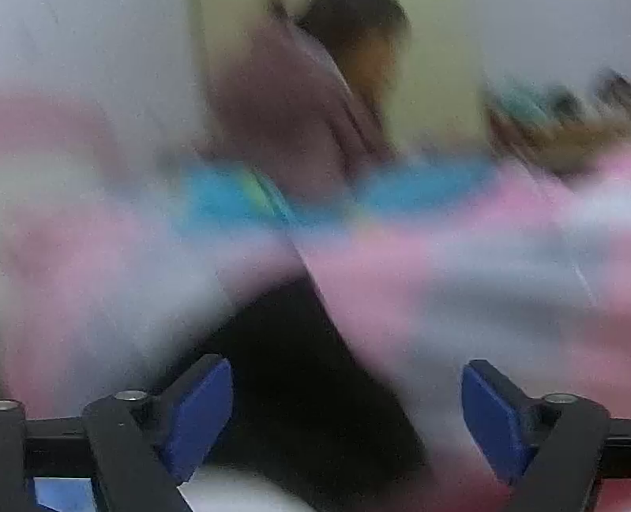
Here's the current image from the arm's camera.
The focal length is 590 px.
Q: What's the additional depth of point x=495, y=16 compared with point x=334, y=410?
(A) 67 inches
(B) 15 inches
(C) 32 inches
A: A
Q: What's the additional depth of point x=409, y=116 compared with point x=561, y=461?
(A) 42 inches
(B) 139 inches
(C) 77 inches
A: C
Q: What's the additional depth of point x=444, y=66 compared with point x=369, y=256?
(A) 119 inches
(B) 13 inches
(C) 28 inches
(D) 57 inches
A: D
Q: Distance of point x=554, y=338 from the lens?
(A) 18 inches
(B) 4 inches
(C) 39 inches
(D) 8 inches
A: A
